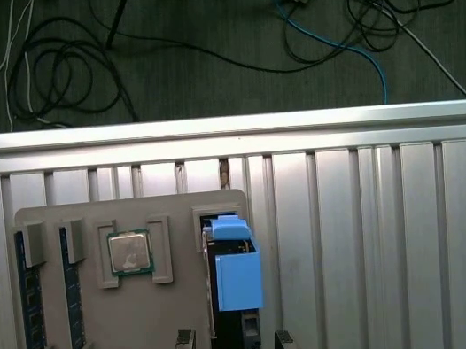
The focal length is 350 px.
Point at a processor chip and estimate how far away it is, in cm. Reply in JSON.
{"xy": [129, 246], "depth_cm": 30.1}
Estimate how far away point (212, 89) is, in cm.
114.5
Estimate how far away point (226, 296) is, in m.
0.163
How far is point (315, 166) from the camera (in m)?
0.324
